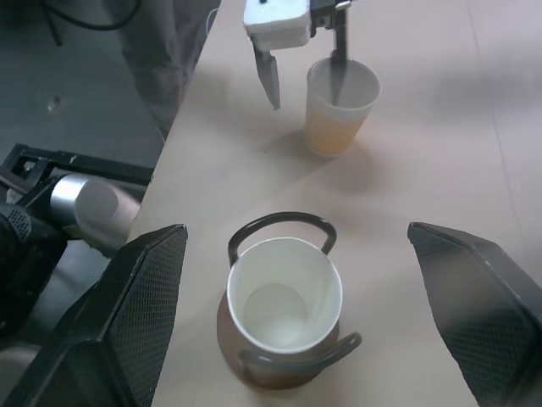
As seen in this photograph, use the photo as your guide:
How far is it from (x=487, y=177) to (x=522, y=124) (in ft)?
0.372

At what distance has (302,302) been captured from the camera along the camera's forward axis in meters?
0.297

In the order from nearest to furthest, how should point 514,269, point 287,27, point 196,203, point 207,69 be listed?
point 514,269
point 287,27
point 196,203
point 207,69

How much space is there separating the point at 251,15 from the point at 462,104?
326mm

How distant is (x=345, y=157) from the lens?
383 mm

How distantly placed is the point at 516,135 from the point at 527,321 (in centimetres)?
45.8

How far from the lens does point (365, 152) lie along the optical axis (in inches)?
15.27

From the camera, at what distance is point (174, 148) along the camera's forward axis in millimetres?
376

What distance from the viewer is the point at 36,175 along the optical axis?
102.6 centimetres

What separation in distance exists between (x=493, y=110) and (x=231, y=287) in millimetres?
427

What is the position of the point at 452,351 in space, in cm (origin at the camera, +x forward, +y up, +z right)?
(7.9, -3.6, 4.5)

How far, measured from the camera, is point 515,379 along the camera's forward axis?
0.062 meters

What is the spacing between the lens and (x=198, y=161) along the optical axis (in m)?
0.370

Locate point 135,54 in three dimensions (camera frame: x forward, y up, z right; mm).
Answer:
(932, 418, -370)

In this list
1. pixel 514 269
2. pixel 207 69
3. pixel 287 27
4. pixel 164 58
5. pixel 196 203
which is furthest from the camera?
pixel 164 58

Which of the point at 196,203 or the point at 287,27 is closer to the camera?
the point at 287,27

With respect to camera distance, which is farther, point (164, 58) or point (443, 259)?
point (164, 58)

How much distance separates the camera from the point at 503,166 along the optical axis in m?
0.390

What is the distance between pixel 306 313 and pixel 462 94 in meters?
0.368

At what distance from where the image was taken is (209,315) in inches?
11.42

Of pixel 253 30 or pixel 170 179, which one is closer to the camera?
pixel 253 30

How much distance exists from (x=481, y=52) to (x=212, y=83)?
1.310 ft

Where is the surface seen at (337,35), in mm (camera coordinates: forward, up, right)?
(290, 147, 62)
